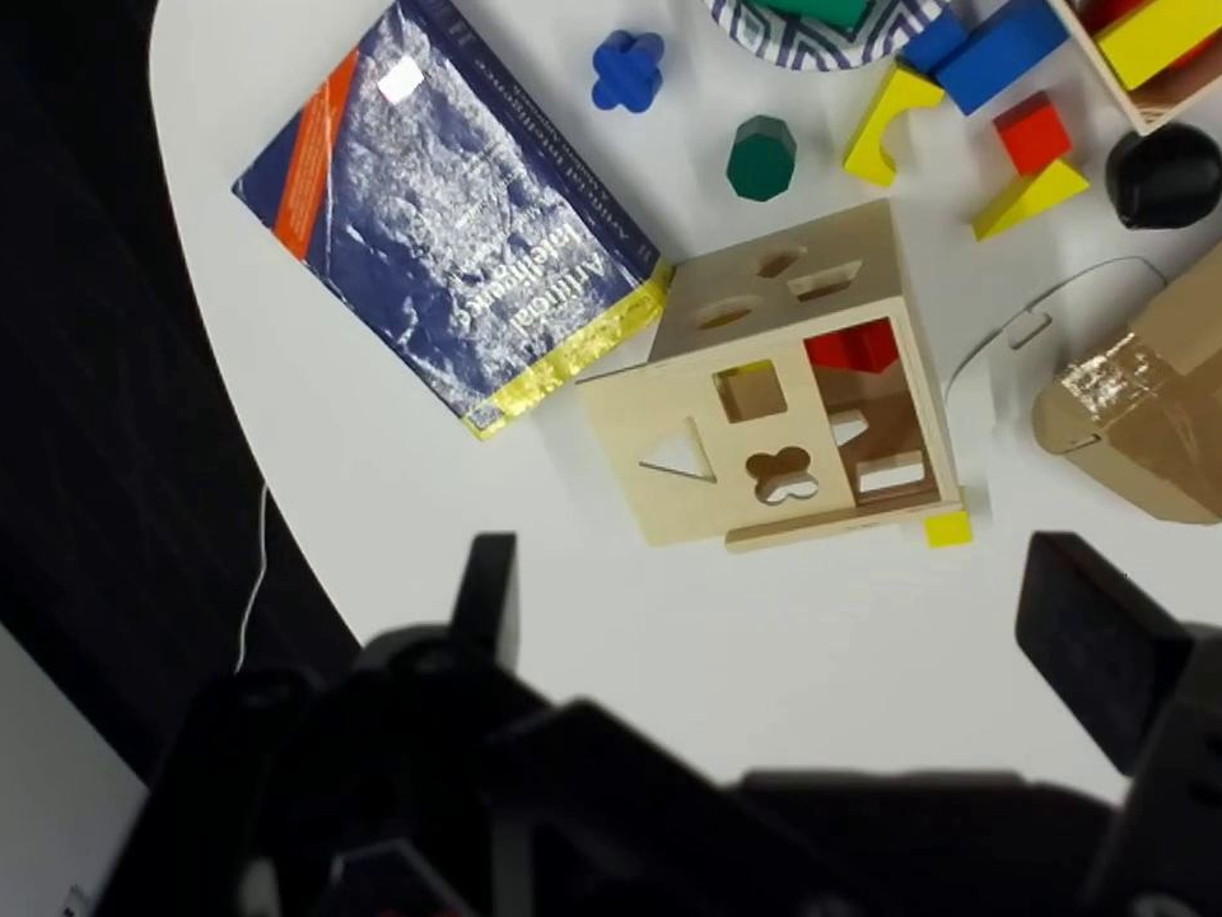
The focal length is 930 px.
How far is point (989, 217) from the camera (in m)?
0.56
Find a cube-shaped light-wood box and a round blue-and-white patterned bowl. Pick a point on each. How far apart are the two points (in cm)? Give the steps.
Cube-shaped light-wood box: at (805, 418), depth ≈ 52.8 cm
Round blue-and-white patterned bowl: at (815, 54), depth ≈ 50.8 cm
Difference across the image ≈ 19.7 cm
Depth difference = 52.8 - 50.8 = 2.0 cm
Total distance = sqrt(difference across the image^2 + depth difference^2) = sqrt(19.7^2 + 2.0^2) = 19.8 cm
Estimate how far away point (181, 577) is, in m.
2.01
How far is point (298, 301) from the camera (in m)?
0.71
